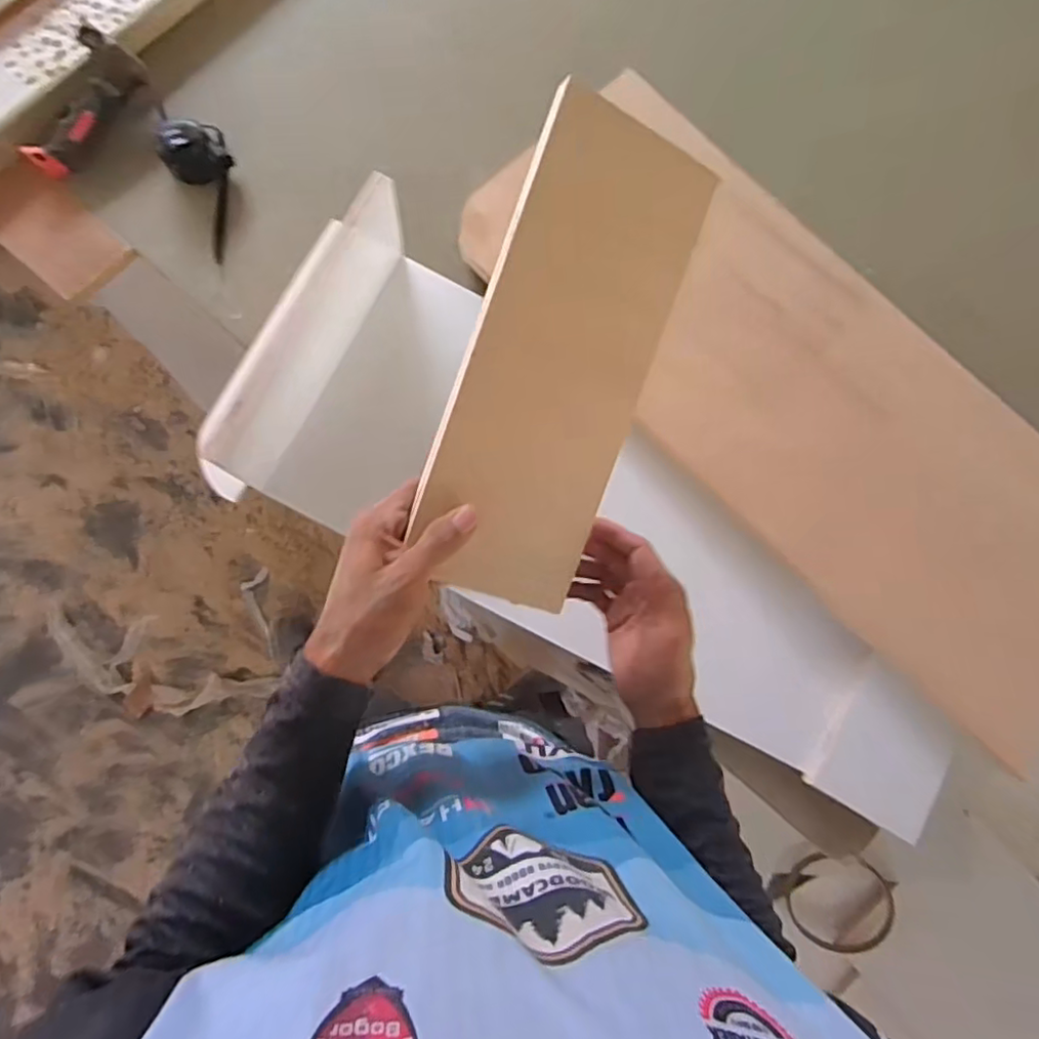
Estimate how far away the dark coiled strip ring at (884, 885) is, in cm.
104.0
